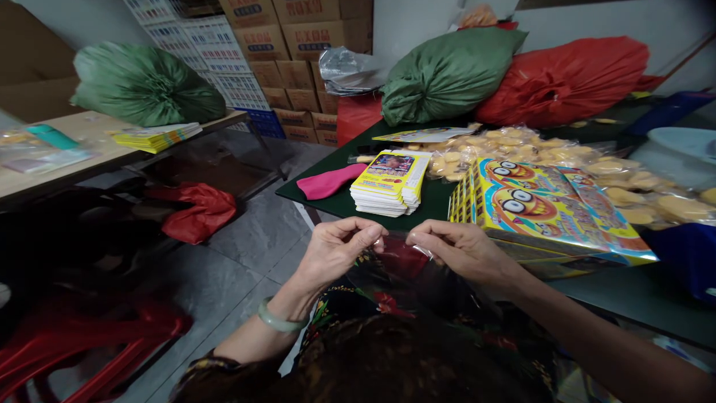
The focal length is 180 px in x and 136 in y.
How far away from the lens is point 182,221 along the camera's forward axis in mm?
1193

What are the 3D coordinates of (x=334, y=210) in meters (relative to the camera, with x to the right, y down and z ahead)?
(-0.058, 0.030, 0.447)

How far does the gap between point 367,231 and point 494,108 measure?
0.850 meters

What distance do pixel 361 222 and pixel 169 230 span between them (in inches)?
62.59

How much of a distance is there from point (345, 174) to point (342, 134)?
117.4cm

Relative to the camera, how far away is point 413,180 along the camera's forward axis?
0.387 m

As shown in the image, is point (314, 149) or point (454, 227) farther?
point (314, 149)

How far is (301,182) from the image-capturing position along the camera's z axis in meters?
0.496

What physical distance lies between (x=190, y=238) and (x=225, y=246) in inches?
8.21

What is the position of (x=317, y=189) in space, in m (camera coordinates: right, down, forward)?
(-0.103, -0.040, 0.461)

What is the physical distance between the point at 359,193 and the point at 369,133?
528mm

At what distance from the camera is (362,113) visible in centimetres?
127.6

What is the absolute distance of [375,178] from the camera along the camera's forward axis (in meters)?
0.400

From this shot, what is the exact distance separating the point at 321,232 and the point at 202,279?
1430 millimetres

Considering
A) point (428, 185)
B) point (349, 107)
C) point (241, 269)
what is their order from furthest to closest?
1. point (349, 107)
2. point (241, 269)
3. point (428, 185)

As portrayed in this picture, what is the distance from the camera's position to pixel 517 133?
573 millimetres

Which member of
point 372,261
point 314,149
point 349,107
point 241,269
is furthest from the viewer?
point 314,149

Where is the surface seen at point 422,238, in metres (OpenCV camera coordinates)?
(0.068, 0.052, 0.193)

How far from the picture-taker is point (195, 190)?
1158mm

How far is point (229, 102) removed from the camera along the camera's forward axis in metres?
2.077

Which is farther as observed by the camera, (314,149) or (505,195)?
(314,149)

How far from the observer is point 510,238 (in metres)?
0.231

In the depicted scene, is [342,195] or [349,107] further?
[349,107]
